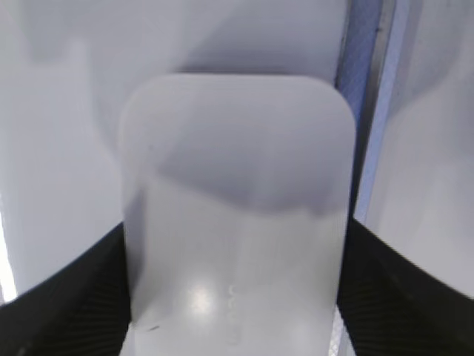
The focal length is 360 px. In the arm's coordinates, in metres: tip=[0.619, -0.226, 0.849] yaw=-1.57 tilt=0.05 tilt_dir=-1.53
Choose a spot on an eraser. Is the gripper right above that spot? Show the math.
Eraser: pixel (237, 208)
Spot straight below the gripper: (235, 240)
Offset right in the image ≈ -0.001 m
Offset up in the image ≈ 0.023 m
Image right, in the arm's axes = (cos(yaw), sin(yaw)) = (cos(-1.57), sin(-1.57)) = (0.001, -1.000)
Image up, in the arm's axes = (-sin(yaw), cos(yaw)) = (1.000, 0.001)
Move = offset right * image right + offset up * image up = -0.001 * (0.001, -1.000) + 0.023 * (1.000, 0.001) = (0.023, 0.001) m
Goal = tip + move = (0.619, -0.226) + (0.023, 0.001) = (0.642, -0.225) m
Distance to move = sqrt(0.023^2 + 0.001^2) = 0.023 m
Lined up (within 0.02 m)? 0.023 >= 0.02, so no
